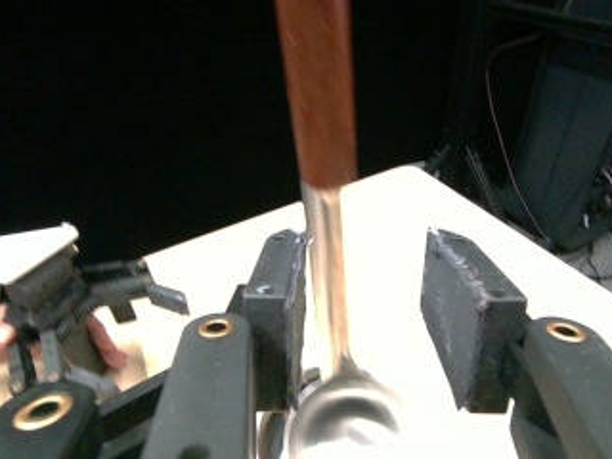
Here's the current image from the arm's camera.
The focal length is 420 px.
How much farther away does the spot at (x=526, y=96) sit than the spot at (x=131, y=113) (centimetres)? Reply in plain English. The spot at (x=526, y=96) is 34.0 cm farther back.
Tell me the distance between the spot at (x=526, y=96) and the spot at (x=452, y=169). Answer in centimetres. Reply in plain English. Around 30.1 cm, point to point.
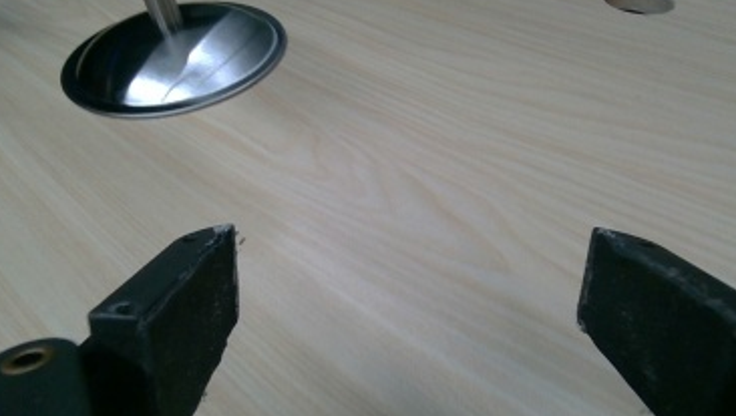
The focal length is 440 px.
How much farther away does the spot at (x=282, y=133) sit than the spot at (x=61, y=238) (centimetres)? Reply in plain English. The spot at (x=282, y=133) is 4.1 cm farther back.
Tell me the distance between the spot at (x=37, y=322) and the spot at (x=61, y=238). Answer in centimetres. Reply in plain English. Around 4.3 cm, point to point.
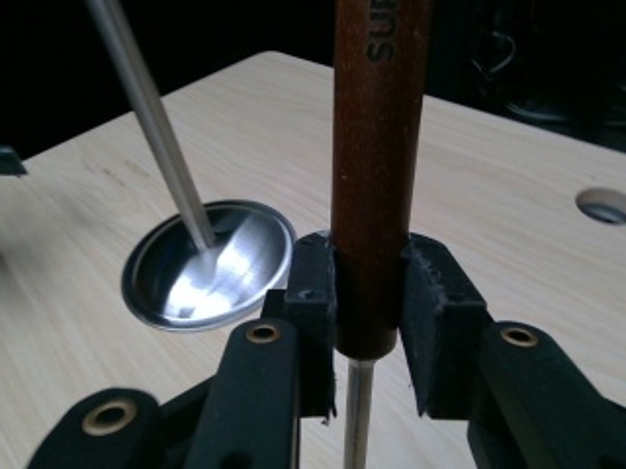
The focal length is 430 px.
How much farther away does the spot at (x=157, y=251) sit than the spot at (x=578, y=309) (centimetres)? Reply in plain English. The spot at (x=157, y=251) is 8.8 cm farther back.
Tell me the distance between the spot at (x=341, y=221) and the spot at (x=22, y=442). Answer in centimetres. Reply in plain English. Around 29.0 cm, point to point.
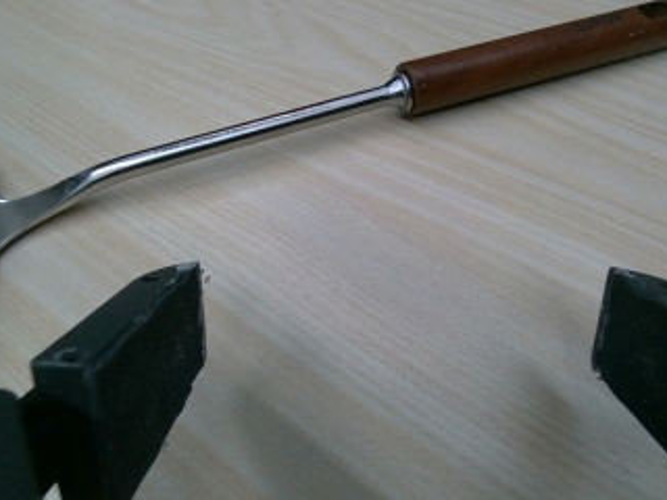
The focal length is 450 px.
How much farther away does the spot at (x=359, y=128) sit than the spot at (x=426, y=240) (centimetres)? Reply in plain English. The spot at (x=359, y=128) is 2.7 cm farther back.
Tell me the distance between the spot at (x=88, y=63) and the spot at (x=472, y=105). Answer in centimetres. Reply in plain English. Around 15.2 cm, point to point.
